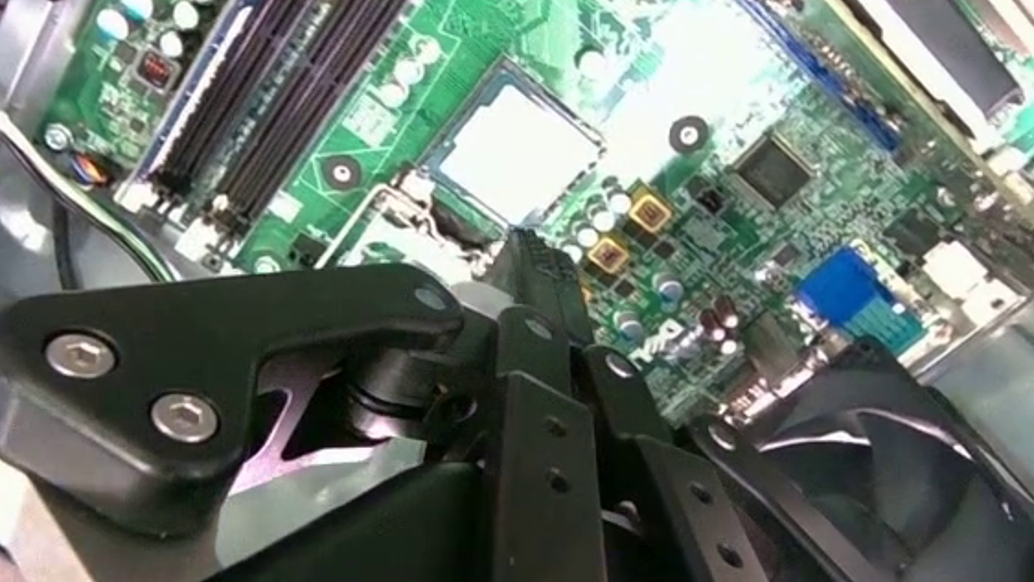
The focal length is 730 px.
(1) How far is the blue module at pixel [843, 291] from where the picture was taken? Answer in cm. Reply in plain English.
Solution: 23 cm or so.
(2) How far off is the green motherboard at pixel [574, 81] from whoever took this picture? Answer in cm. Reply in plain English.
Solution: 21 cm or so.
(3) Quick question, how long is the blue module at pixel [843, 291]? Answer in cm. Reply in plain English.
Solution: Roughly 4 cm at its longest.
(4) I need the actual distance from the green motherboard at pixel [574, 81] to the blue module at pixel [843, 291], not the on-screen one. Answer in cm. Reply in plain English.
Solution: Somewhere around 11 cm.
